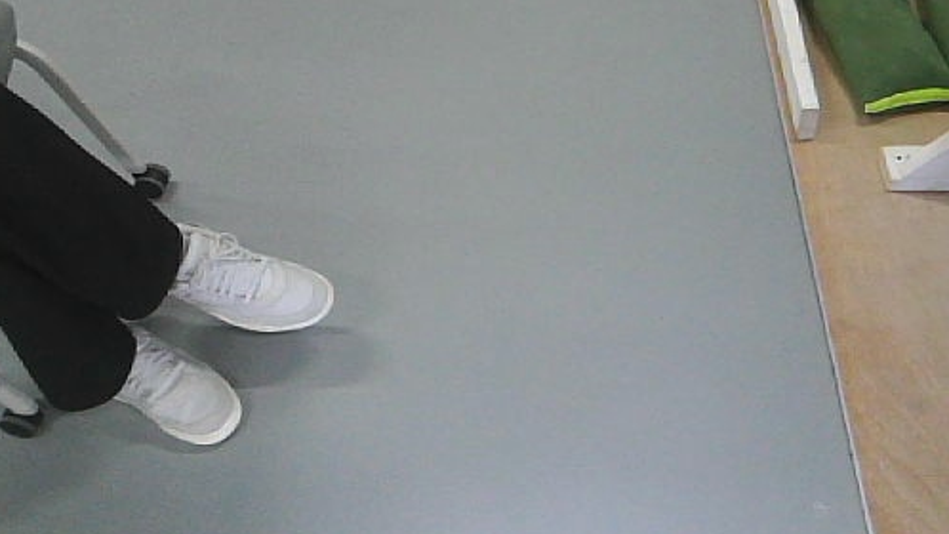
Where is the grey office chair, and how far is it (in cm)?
(0, 54), 128.1 cm
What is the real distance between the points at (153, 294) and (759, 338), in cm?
88.1
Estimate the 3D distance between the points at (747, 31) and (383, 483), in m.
1.134
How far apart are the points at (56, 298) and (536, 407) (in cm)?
65.7
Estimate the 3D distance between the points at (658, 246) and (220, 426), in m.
0.738
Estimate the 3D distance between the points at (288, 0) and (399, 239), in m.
0.731
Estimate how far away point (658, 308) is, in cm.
151.6
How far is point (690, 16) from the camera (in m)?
1.979
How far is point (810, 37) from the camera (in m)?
1.872
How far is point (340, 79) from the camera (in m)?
1.856
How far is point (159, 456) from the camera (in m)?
1.364
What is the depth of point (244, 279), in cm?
133.9
